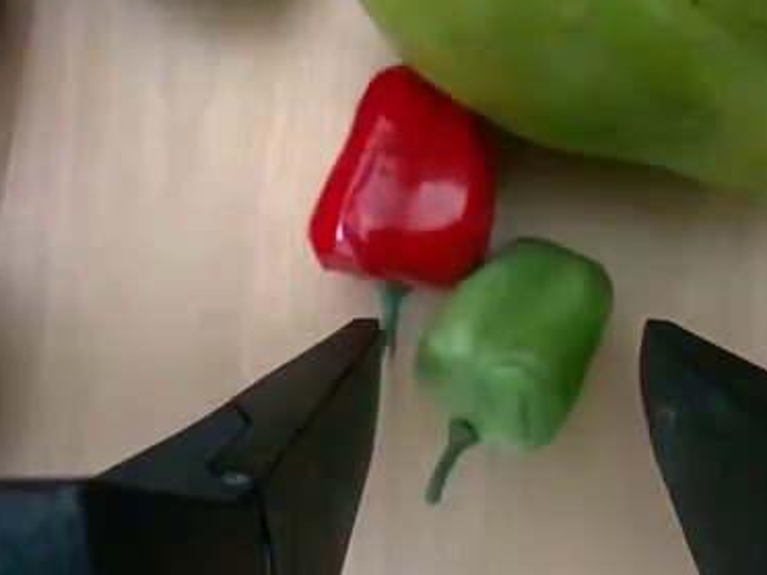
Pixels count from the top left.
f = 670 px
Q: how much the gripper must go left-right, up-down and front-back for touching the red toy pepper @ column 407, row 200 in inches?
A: Left: 0.7 in, up: 0.9 in and forward: 0.1 in
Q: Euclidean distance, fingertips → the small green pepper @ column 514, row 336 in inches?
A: 0.3 in
